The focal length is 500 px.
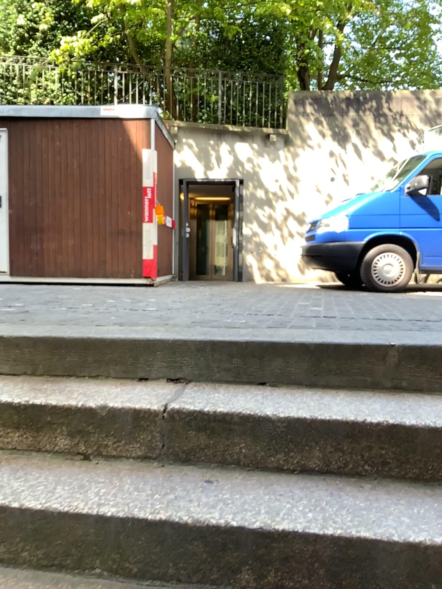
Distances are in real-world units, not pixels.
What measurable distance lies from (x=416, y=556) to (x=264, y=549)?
330 mm

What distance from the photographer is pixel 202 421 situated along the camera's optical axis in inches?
57.0

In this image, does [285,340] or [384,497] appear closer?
[384,497]

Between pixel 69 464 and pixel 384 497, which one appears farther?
pixel 69 464

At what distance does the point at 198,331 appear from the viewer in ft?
6.40

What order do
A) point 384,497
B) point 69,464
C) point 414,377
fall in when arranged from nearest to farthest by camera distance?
point 384,497, point 69,464, point 414,377

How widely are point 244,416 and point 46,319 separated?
125 centimetres

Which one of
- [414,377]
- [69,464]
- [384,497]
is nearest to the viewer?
[384,497]

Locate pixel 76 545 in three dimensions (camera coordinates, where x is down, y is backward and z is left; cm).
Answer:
(62, -121, 36)

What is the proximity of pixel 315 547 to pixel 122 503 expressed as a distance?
0.48 m

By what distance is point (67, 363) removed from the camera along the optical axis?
183cm

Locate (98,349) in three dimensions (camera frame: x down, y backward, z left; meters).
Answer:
(0.21, -1.83, 0.45)

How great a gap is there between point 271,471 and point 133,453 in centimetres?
42

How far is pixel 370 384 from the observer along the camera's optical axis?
1.64 meters

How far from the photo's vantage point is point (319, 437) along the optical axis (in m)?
1.39

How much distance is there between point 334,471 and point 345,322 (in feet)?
2.74

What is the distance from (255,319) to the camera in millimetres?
2260

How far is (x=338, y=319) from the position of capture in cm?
216

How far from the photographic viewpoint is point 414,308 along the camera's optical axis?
2414mm

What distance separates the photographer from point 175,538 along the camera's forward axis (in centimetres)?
116

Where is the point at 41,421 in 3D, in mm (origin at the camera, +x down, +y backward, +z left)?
(400, -1542, 562)

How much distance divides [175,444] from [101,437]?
0.23 metres
